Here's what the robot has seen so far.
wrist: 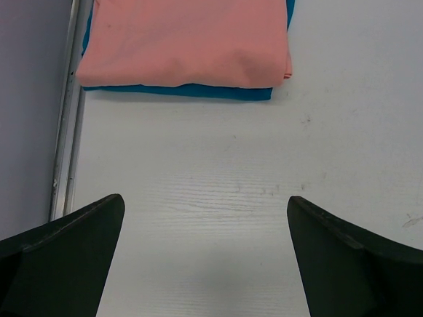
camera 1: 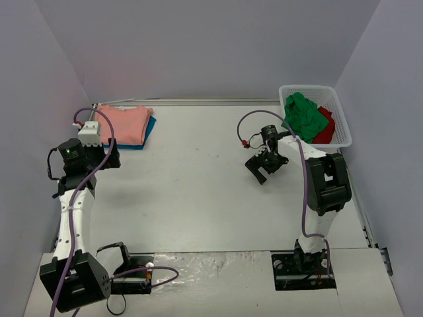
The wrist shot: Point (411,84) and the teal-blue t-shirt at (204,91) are 26.6 centimeters apart.
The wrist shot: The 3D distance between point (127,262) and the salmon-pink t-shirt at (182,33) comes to 26.4 centimeters.
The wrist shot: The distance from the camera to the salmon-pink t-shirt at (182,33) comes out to 31.6 centimeters.
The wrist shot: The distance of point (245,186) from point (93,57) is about 23.4 centimeters.
